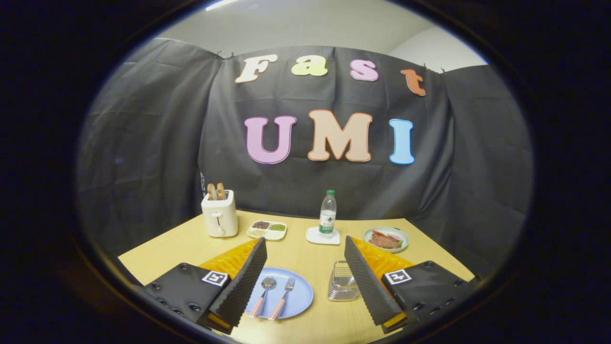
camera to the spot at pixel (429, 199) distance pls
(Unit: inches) 31.0 in.
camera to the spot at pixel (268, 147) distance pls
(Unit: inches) 32.4 in.
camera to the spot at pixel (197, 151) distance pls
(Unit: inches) 32.8 in.
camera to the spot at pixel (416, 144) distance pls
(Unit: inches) 29.9 in.
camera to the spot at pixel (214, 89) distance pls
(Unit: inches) 30.2 in.
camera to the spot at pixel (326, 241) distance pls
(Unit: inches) 21.5 in.
